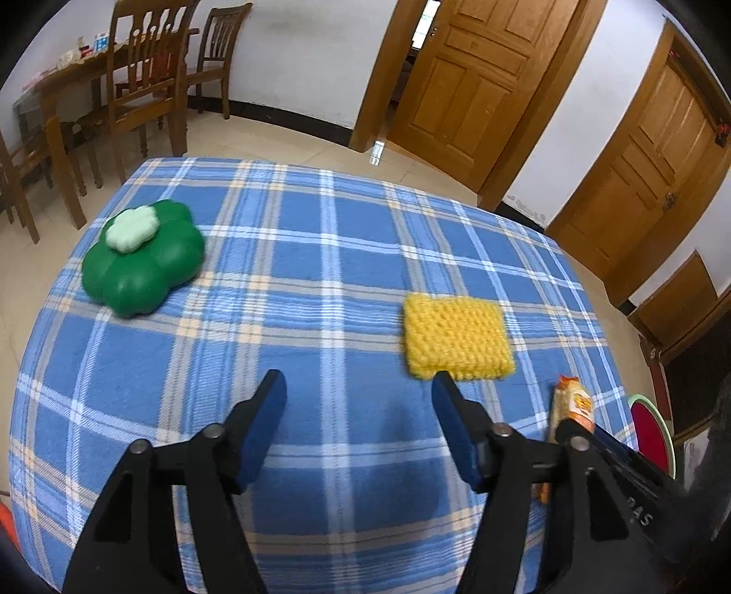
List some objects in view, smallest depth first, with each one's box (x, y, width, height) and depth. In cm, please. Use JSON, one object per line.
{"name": "green flower-shaped object", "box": [82, 200, 123, 118], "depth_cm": 12.2}
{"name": "yellow knitted cloth", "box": [403, 293, 112, 87], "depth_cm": 16.6}

